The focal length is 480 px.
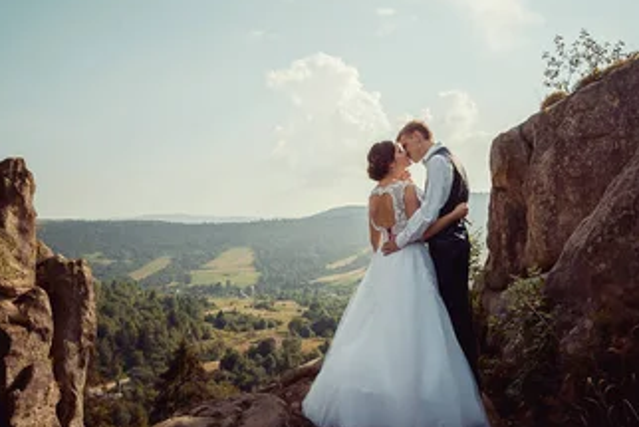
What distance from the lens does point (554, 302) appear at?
21.2 feet

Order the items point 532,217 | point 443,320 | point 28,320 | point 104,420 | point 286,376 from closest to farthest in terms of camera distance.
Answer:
point 443,320 → point 286,376 → point 532,217 → point 28,320 → point 104,420

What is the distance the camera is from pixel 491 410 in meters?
6.60

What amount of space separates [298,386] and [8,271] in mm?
18039

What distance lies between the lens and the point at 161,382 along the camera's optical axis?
2160 inches

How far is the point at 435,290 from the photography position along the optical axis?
23.1 feet

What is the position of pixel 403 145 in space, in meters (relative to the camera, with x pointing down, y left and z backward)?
(-1.14, -1.47, -7.94)

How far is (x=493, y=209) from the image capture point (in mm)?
15721

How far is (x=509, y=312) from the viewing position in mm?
7722

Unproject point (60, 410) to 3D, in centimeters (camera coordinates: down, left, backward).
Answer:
(946, 1226, -2555)

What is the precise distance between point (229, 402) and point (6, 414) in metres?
18.4

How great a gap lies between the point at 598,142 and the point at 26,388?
23.7m

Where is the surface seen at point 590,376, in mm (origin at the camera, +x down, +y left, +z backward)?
(1800, -3039, -5120)

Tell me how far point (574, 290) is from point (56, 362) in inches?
1026

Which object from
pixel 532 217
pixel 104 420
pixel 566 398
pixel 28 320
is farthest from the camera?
pixel 104 420

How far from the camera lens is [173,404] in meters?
49.1

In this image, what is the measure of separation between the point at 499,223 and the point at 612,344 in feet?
33.8

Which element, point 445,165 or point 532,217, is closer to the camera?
point 445,165

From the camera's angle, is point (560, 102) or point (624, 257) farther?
point (560, 102)

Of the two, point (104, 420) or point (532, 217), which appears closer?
point (532, 217)

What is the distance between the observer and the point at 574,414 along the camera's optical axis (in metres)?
5.17

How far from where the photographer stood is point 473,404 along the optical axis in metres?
6.21

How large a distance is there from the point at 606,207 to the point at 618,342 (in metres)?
2.16
